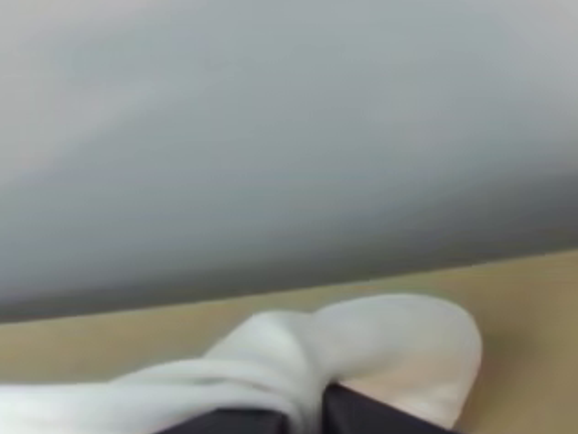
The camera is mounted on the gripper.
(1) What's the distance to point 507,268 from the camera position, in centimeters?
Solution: I'd say 25.9 cm.
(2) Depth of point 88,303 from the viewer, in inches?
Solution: Estimated at 14.0 in.
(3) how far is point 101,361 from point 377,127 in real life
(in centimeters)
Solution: 15.9 cm or so.
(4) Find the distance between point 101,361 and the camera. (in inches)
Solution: That's 10.4 in.
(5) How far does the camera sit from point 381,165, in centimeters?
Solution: 29.2 cm.
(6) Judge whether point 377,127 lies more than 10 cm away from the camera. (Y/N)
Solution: Y
